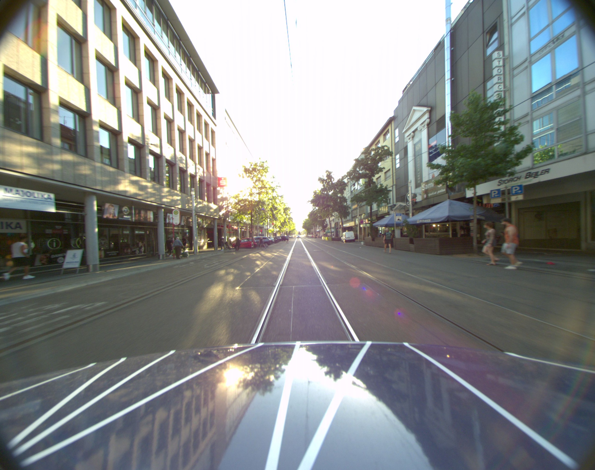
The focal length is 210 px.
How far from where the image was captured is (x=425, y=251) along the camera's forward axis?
13223 mm

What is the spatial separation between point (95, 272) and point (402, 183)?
2927 cm

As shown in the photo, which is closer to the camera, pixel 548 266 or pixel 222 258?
pixel 548 266

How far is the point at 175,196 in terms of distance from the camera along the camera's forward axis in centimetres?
1653

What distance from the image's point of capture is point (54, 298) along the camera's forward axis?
21.2 ft

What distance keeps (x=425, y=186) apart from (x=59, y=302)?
21952 millimetres

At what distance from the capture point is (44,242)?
1583cm

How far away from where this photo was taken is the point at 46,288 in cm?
727

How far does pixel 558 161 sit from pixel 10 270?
88.4 feet

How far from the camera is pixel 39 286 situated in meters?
7.58

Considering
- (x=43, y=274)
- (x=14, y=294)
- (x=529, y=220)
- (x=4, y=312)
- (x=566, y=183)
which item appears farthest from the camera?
(x=529, y=220)

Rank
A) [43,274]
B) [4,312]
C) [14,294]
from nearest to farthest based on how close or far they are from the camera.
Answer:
[4,312], [14,294], [43,274]

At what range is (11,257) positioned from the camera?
32.6 ft

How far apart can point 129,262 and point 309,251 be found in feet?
46.8

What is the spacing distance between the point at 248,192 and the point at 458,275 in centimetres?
2405

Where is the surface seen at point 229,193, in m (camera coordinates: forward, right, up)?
(29.23, -9.67, 6.14)

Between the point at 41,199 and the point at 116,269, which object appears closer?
the point at 41,199

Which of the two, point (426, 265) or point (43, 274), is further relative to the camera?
point (43, 274)

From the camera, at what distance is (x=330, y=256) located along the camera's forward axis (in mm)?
15549

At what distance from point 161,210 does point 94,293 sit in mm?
9585

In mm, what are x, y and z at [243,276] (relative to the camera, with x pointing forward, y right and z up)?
(9042, -2384, -1692)

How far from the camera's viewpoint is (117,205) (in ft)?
43.2

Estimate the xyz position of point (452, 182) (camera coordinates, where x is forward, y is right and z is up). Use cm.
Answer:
(1063, 781, 280)
